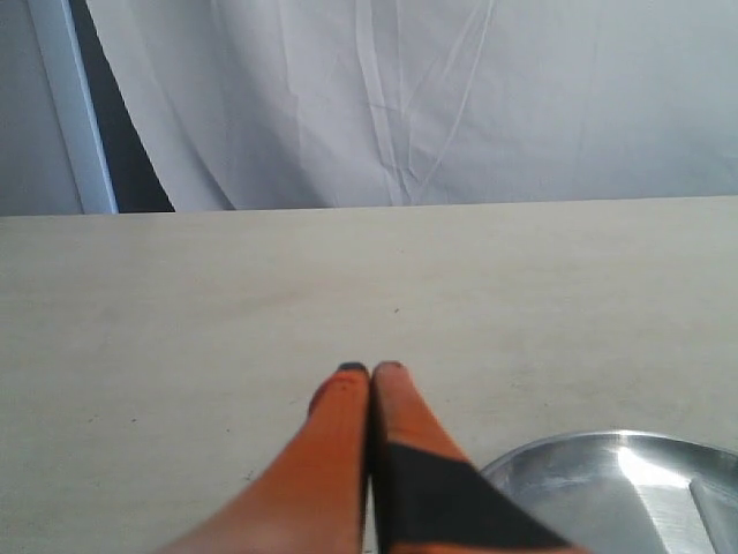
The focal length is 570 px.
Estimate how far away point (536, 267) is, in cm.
56.9
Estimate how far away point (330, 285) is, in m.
0.531
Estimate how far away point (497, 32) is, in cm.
72.8
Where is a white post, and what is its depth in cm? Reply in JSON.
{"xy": [72, 110], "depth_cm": 99.5}
